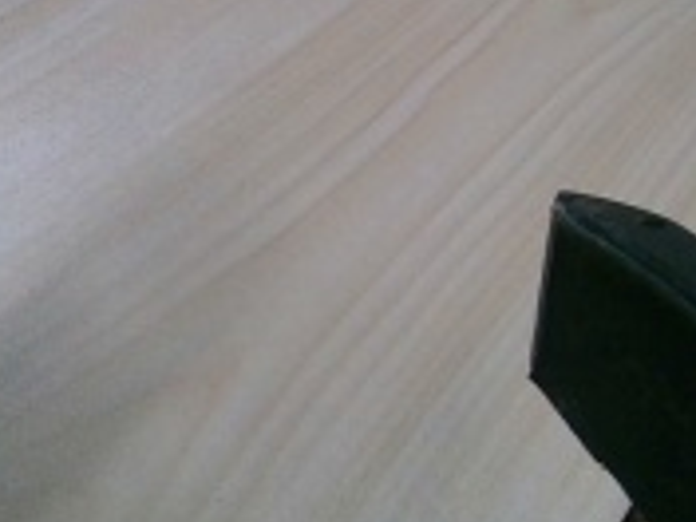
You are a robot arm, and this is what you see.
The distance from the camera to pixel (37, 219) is 13.9cm.
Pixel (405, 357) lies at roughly 16.5cm from the camera.
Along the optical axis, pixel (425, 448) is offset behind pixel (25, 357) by 3.0cm.
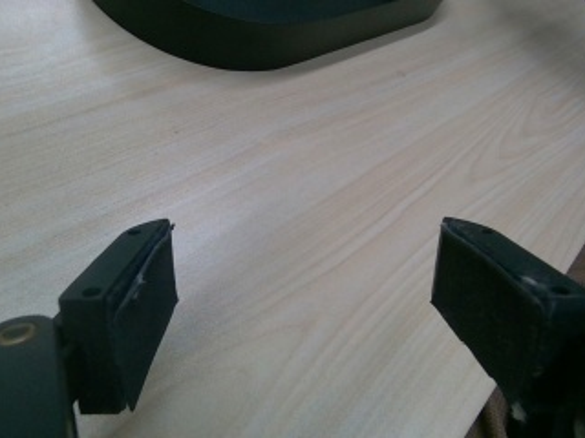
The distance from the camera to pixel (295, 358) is 14.4cm.
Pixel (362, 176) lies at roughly 20.1cm from the camera.
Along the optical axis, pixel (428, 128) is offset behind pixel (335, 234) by 6.5cm.
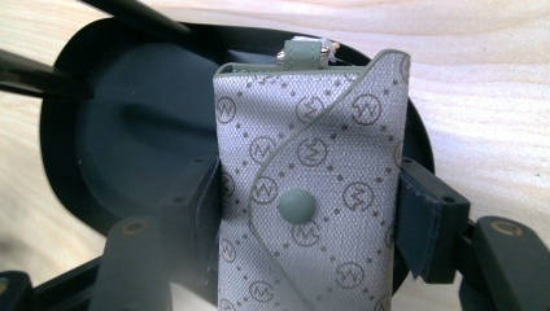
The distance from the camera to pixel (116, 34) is 22.1cm.
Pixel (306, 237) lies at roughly 7.3cm from the camera.
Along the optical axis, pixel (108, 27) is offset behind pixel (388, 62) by 14.6cm.
